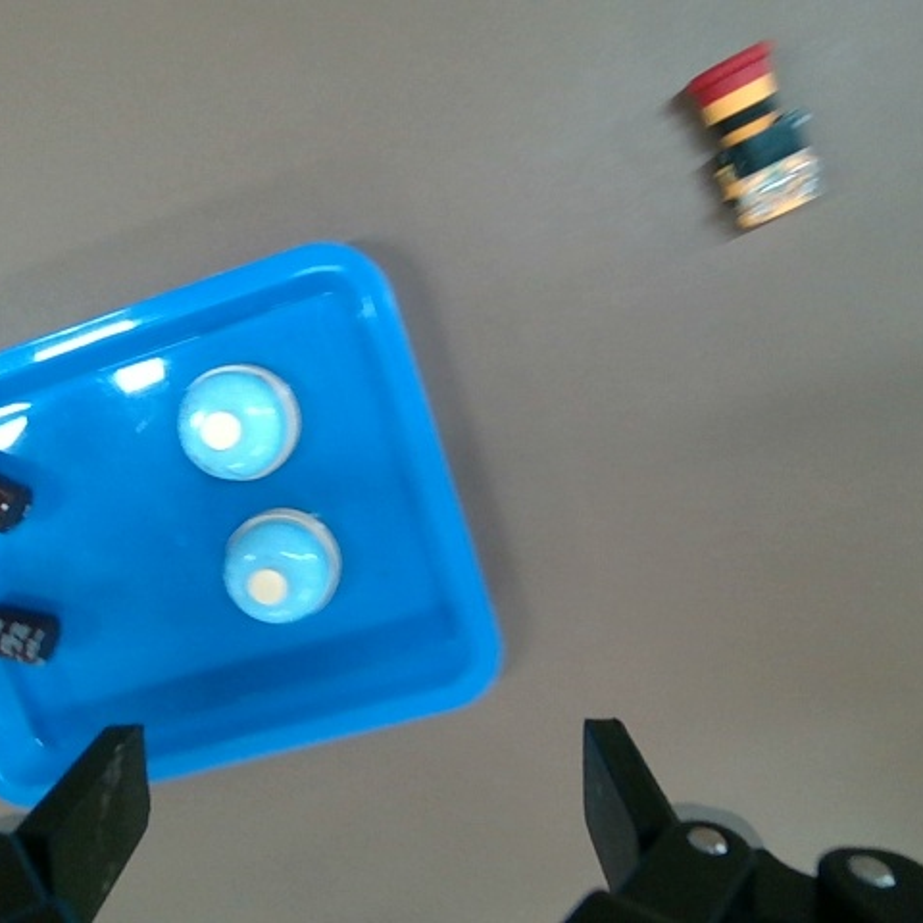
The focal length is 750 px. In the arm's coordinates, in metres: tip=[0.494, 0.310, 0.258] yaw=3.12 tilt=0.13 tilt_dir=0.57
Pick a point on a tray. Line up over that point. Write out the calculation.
Tray: at (458, 577)
Going straight down, the gripper lands at: (437, 493)
Gap right in the picture ≈ 0.011 m
Gap up in the picture ≈ -0.046 m
Picture right, in the arm's axes = (cos(yaw), sin(yaw)) = (cos(3.12), sin(3.12)) = (-1.000, 0.022)
Picture up, in the arm's axes = (-sin(yaw), cos(yaw)) = (-0.022, -1.000)
Move = gap right × picture right + gap up × picture up = 0.011 × (-1.000, 0.022) + (-0.046) × (-0.022, -1.000) = (-0.010, 0.046) m
Goal = tip + move = (0.494, 0.310) + (-0.010, 0.046) = (0.484, 0.356) m
Length of the move = √((-0.010)² + 0.046²) = 0.047 m
Lined up before moving (within 0.02 m)? 0.047 ≥ 0.02, so no
